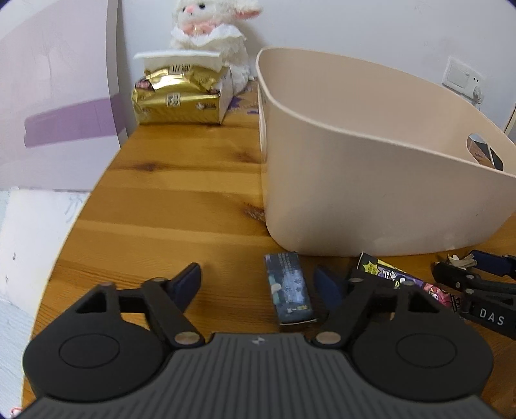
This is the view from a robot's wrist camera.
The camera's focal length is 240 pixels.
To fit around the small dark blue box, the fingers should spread two centimetres.
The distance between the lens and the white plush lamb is thirty-one centimetres.
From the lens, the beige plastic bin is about eleven centimetres away.
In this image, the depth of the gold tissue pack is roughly thirty centimetres.
